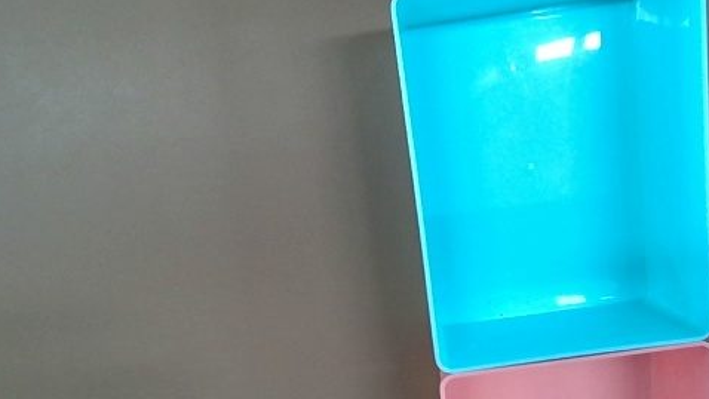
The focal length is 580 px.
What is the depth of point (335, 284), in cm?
57.1
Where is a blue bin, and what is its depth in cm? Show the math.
Position in the image: (553, 79)
Edge pixels: (414, 177), (708, 140)
Apparent span = √((708 − 414)² + (177 − 140)²) = 296 px
Physical span ≈ 24.5 cm
Depth = focal length × physical span / apparent span = 580 × 24.5 / 296 = 48.0 cm
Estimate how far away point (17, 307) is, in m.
0.585
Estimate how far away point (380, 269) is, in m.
0.567
